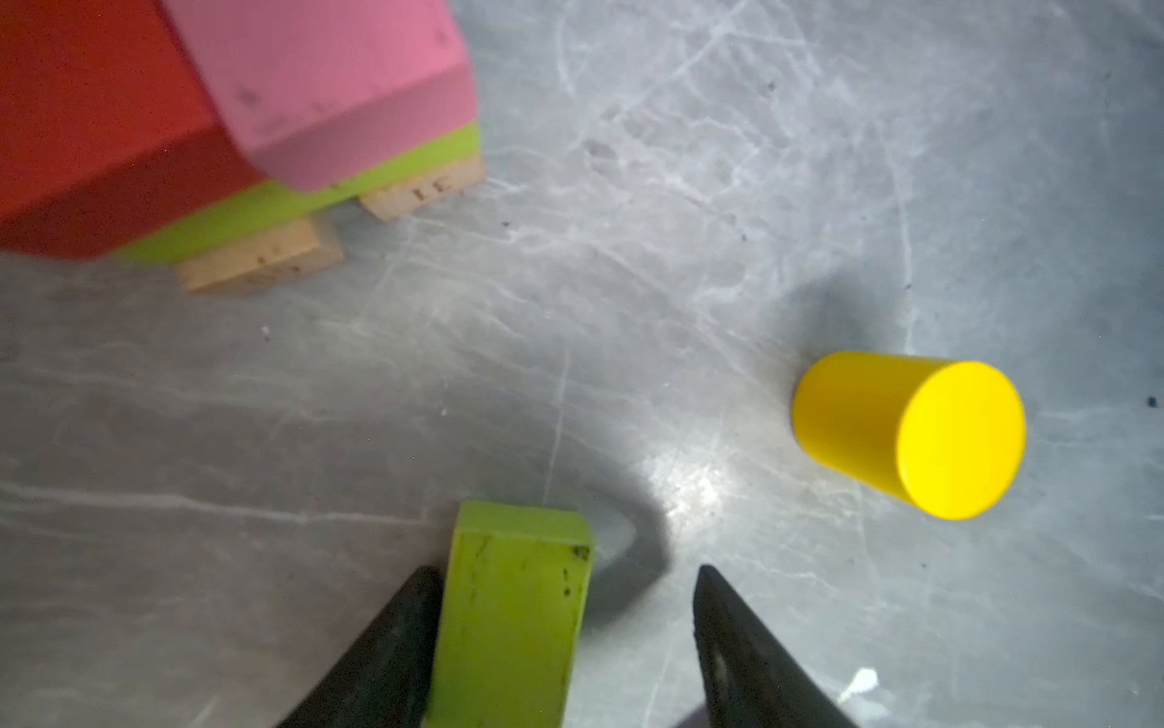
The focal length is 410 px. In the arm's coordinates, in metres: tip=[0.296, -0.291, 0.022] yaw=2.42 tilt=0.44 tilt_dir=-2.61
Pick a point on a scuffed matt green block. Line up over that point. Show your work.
Scuffed matt green block: pixel (510, 630)
Spot straight below the gripper: (564, 592)
Offset right in the image ≈ -0.012 m
Offset up in the image ≈ -0.001 m
Image right, in the arm's axes = (cos(yaw), sin(yaw)) = (cos(2.42), sin(2.42)) = (-0.751, 0.661)
Image up, in the arm's axes = (-sin(yaw), cos(yaw)) = (-0.661, -0.751)
Move = offset right × image right + offset up × image up = -0.012 × (-0.751, 0.661) + (-0.001) × (-0.661, -0.751) = (0.010, -0.007) m
New position = tip + move = (0.296, -0.291) + (0.010, -0.007) = (0.306, -0.298) m
Distance to move = √(0.010² + (-0.007)²) = 0.012 m
Lined up to begin with (within 0.02 m)? 0.012 < 0.02, so yes
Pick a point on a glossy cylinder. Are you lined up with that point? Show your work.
Glossy cylinder: pixel (907, 434)
Spot straight below the gripper: (564, 592)
Offset right in the image ≈ 0.064 m
Offset up in the image ≈ 0.038 m
Image right, in the arm's axes = (cos(yaw), sin(yaw)) = (cos(2.42), sin(2.42)) = (-0.751, 0.661)
Image up, in the arm's axes = (-sin(yaw), cos(yaw)) = (-0.661, -0.751)
Move = offset right × image right + offset up × image up = 0.064 × (-0.751, 0.661) + 0.038 × (-0.661, -0.751) = (-0.073, 0.014) m
New position = tip + move = (0.296, -0.291) + (-0.073, 0.014) = (0.223, -0.277) m
Distance to move = √((-0.073)² + 0.014²) = 0.074 m
Lined up (within 0.02 m)? 0.074 ≥ 0.02, so no
